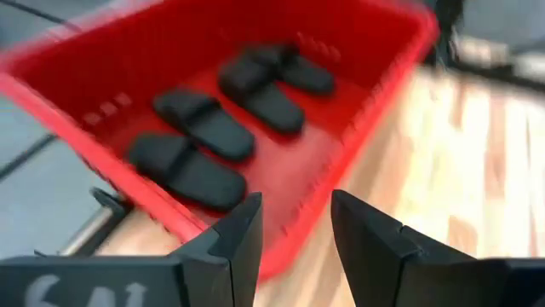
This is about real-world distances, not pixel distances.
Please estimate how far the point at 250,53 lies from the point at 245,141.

~26.8 cm

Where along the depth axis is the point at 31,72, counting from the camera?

~36.6 cm

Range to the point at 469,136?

~60.7 cm

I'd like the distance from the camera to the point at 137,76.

~51.1 cm

